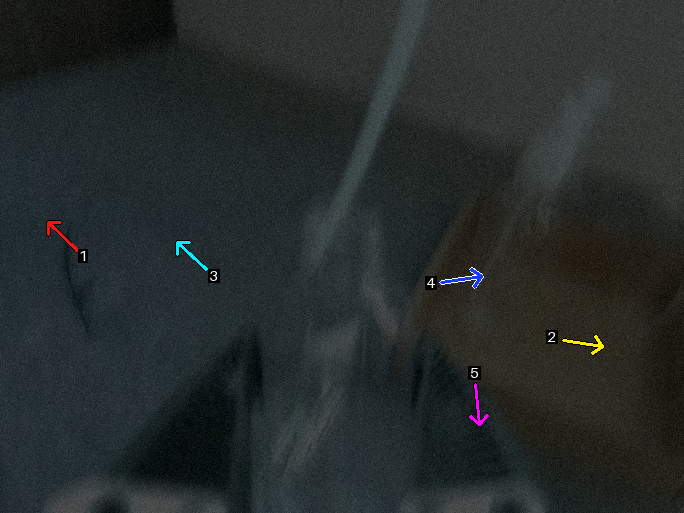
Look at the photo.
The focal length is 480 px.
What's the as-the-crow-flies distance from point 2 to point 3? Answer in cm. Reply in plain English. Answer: That's roughly 30.3 centimeters.
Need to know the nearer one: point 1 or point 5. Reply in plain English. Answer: point 5
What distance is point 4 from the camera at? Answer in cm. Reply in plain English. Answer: Estimated at 28.8 centimeters.
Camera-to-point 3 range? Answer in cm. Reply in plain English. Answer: Looks like 36.6 centimeters.
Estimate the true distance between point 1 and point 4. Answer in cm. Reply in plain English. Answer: Best guess: 33.1 centimeters.
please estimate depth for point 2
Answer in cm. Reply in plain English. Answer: Around 30.1 centimeters.
